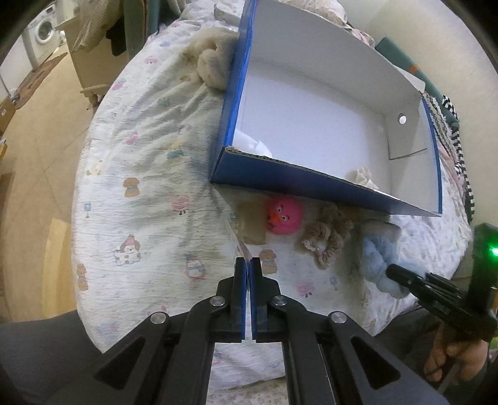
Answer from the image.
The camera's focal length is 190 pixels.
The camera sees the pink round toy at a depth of 0.20 m.
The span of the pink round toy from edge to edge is 0.04 m.
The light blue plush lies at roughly 0.23 m from the camera.
